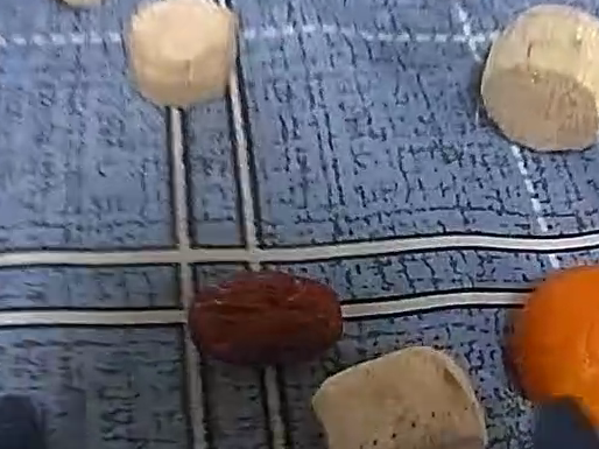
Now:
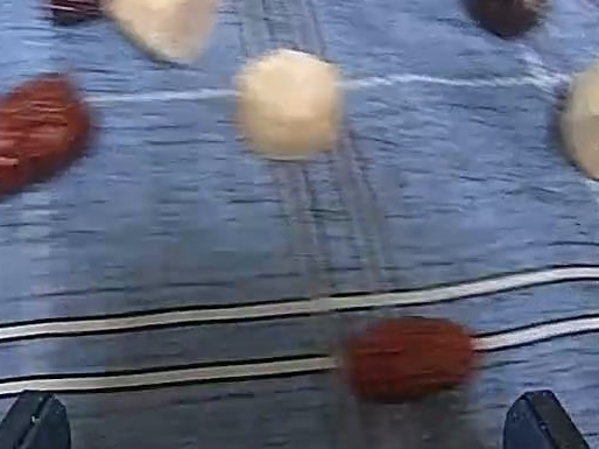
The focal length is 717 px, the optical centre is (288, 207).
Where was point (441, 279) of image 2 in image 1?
[319, 237]
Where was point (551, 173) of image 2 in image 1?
[465, 133]
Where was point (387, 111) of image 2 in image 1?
[289, 61]
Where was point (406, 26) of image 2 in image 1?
out of view
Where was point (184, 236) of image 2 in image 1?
[57, 177]
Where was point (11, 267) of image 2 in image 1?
out of view
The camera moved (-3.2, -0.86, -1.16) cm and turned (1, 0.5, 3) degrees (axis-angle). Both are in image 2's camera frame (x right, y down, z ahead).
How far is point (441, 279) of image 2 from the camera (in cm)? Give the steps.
Match in image 1: (319, 237)
Lens distortion: small
Corrected for the turn = (319, 237) rotated by (-1, -0.5, -3) degrees = (315, 248)
Disparity in x = 315 - 441 = -126 px
Pixels from centre = 315 - 288 = 27 px
Depth = (focal length · move right - pixels from centre · move ahead) / disparity = (717 · (-3.2) - 27 · (-1.16)) / (-126) = (-2294.4 - (-31.32)) / (-126) = -2263.08 / (-126) = 18.0 cm
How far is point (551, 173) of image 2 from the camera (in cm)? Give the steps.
Match in image 1: (465, 133)
Lens distortion: too large to triangulate
Estimated depth ≈ 19.6 cm
